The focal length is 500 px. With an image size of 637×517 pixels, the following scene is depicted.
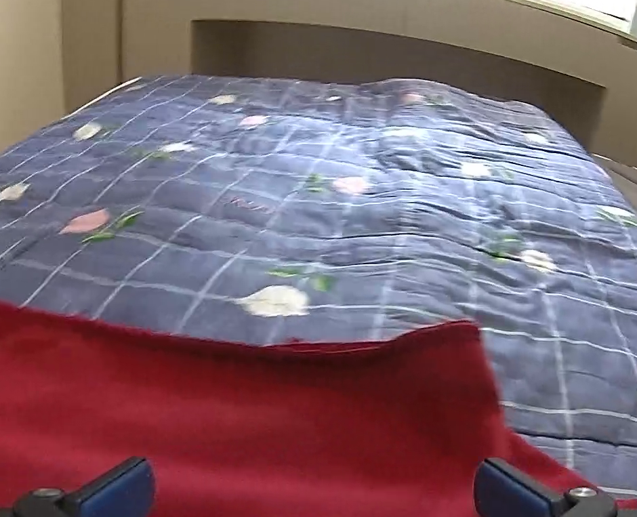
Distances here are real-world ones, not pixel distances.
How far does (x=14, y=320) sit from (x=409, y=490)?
10.87 inches

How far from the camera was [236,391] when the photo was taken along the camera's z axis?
269 millimetres

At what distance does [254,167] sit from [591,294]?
1.377ft

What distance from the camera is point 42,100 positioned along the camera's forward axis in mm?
1644

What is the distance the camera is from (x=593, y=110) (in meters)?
1.458

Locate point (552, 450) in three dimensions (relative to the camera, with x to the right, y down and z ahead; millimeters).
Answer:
(140, 109, 259)

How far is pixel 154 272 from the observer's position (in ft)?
1.322

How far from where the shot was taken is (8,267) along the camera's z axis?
38.7 cm

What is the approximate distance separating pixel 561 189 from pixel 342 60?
56.50 inches

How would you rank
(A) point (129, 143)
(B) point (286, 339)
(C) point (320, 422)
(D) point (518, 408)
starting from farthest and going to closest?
(A) point (129, 143) → (B) point (286, 339) → (D) point (518, 408) → (C) point (320, 422)

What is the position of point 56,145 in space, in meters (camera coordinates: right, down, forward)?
(-0.397, -0.188, 0.689)

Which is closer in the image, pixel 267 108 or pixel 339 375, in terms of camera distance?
pixel 339 375

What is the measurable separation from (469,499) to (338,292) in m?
0.213

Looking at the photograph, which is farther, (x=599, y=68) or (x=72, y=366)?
(x=599, y=68)

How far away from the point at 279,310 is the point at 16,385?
0.627 feet

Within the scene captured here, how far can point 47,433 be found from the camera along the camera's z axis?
0.739ft

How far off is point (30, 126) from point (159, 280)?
5.332 feet

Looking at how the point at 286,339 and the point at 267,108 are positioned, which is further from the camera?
the point at 267,108

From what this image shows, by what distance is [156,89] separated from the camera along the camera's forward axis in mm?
1013

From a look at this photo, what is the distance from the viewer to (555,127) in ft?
3.060

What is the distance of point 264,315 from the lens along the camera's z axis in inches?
14.17

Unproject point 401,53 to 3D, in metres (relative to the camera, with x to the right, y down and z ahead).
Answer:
(0.312, -0.797, 1.806)

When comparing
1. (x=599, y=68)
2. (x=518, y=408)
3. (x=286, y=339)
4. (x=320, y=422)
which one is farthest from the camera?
(x=599, y=68)
